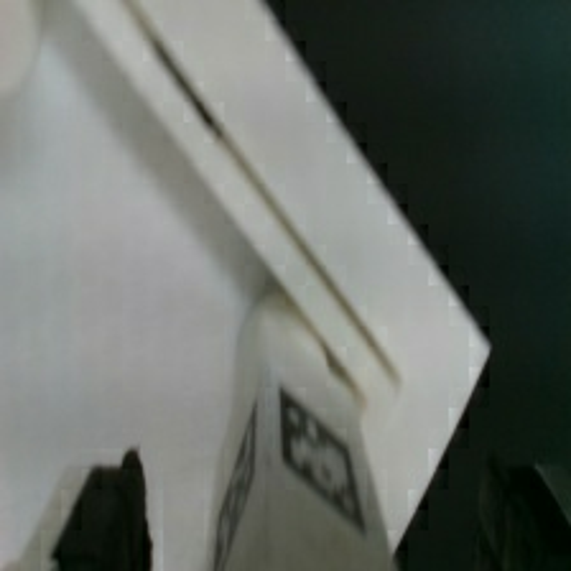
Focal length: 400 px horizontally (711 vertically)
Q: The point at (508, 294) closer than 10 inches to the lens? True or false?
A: True
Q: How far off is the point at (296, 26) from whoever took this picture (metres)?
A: About 0.132 metres
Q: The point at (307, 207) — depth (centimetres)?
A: About 11.6 centimetres
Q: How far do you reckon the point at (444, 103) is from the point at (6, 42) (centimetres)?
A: About 14.4 centimetres
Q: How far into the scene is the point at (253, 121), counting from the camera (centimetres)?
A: About 11.1 centimetres
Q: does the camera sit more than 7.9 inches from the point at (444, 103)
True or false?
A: False
